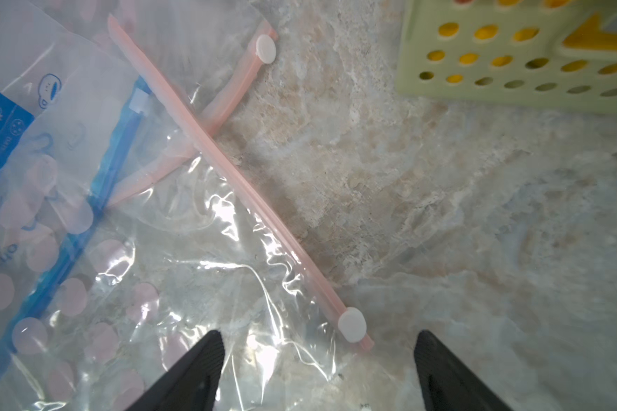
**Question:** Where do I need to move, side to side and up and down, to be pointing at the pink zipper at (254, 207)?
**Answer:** left 1.6 in, up 1.0 in

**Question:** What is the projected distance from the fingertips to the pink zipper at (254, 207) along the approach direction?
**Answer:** 2.6 in

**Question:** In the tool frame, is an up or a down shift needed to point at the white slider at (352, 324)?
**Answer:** down

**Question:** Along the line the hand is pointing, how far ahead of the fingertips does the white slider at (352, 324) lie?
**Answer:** 1.4 in

